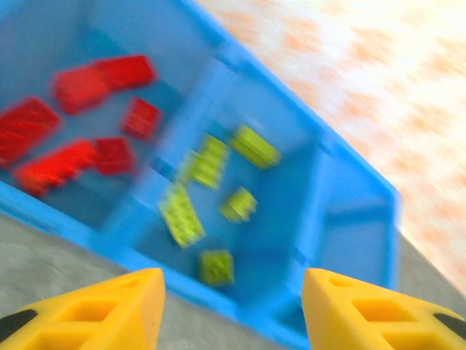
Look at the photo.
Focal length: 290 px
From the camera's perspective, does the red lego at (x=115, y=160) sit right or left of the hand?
Left
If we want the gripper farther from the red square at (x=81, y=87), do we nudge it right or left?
Right
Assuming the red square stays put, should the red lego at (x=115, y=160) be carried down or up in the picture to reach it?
Up
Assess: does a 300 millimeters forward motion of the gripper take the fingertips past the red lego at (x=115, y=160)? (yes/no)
Yes
